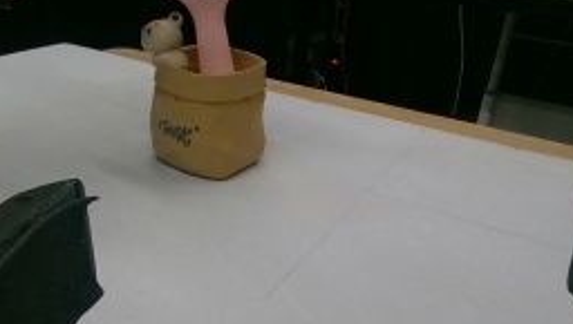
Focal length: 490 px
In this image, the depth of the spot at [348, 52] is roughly 199 cm.
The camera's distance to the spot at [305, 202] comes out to 32 cm.
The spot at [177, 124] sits 33 cm from the camera.
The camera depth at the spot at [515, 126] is 164 cm.
